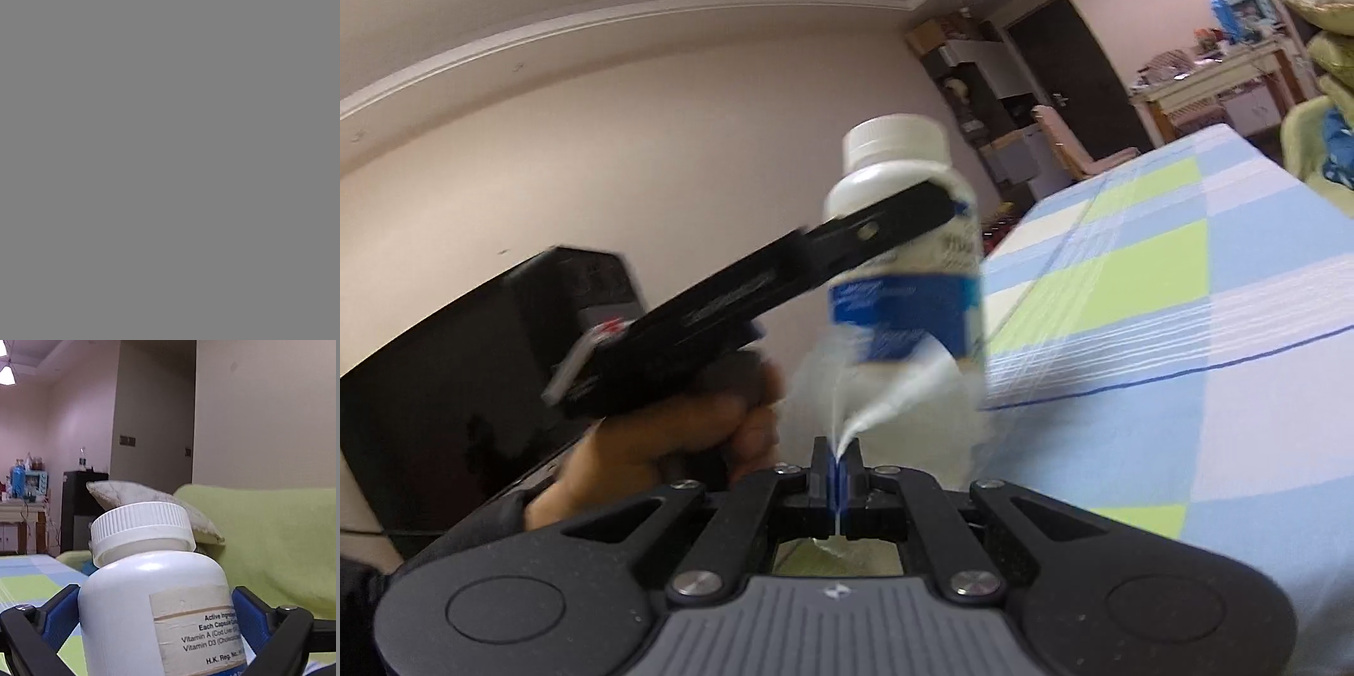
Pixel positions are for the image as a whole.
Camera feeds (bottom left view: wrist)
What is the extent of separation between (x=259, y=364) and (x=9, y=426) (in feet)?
12.204

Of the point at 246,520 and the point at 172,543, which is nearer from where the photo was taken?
the point at 172,543

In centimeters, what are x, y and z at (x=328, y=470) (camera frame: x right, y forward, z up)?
(76.9, 141.6, 18.4)

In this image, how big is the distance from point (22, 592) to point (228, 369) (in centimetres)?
184.2

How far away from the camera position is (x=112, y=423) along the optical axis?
3.000 meters

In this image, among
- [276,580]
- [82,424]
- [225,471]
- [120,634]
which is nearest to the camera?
[120,634]

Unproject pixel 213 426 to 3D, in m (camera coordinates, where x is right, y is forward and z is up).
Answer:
(0.286, 2.004, 0.518)

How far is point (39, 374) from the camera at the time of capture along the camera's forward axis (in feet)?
13.218

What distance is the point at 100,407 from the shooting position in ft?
10.437

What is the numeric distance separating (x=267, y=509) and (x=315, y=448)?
46.5cm

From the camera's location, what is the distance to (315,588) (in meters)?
1.087

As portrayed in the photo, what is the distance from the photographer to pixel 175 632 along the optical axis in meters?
0.112

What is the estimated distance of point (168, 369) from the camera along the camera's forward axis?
331.3 cm

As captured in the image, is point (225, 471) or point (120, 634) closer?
point (120, 634)

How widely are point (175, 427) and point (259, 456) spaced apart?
1.819 metres

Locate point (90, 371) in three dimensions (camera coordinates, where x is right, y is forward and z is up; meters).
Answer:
(-0.880, 3.427, 1.576)

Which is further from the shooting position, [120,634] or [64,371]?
[64,371]

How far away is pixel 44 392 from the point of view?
174.08 inches

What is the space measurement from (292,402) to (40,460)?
3800 millimetres

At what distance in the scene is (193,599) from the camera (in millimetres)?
118

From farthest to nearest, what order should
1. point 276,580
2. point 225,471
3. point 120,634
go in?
point 225,471, point 276,580, point 120,634

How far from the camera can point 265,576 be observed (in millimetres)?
1245
